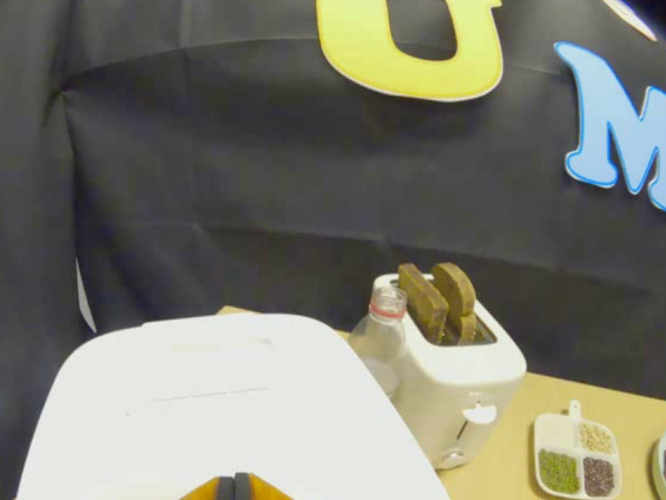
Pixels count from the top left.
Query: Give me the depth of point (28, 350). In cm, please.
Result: 58.2 cm.
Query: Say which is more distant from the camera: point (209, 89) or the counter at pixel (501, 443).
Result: Point (209, 89).
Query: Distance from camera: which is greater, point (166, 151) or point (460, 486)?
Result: Point (166, 151).
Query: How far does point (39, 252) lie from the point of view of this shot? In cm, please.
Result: 61.7 cm.
